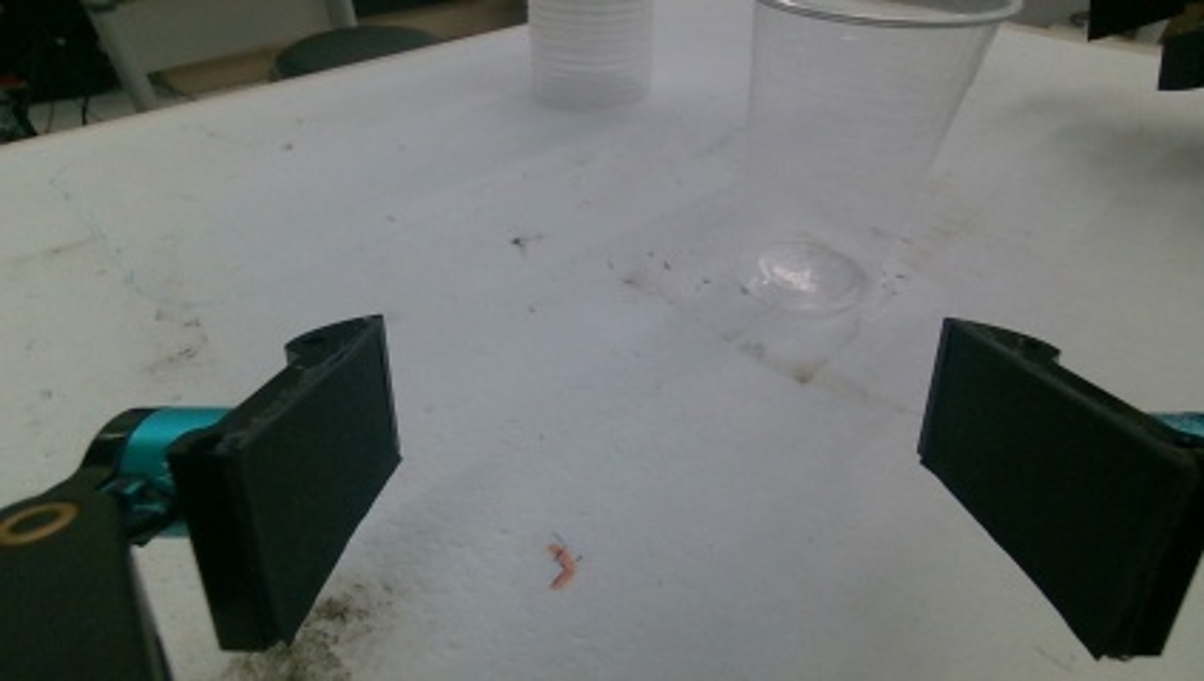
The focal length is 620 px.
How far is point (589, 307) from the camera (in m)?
0.213
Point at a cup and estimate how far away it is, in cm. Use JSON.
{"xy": [592, 35], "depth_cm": 32.5}
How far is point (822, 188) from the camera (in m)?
0.184
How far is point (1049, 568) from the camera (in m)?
0.075
